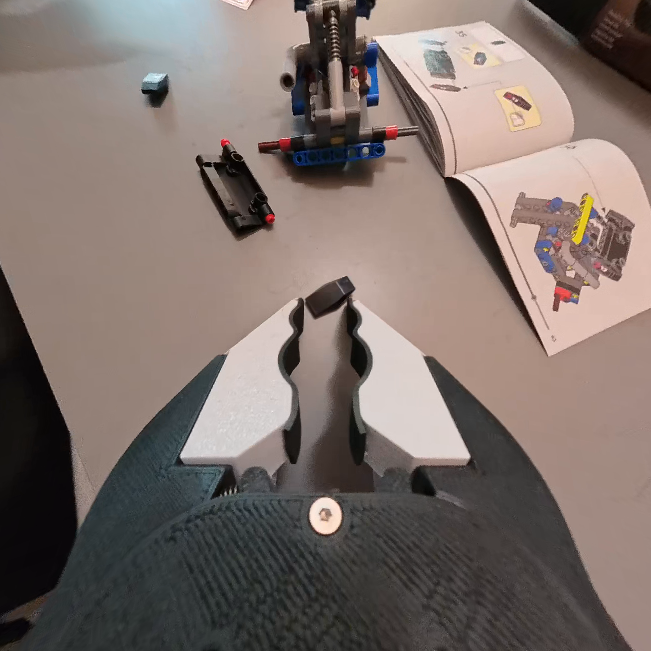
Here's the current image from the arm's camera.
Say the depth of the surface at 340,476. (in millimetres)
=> about 135 millimetres
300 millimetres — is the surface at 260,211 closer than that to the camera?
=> yes
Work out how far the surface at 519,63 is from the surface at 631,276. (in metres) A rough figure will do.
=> about 0.17 metres
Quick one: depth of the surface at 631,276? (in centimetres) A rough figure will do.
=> about 17 centimetres
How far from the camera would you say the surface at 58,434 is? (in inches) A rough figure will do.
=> about 6 inches
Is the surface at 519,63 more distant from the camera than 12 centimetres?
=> yes
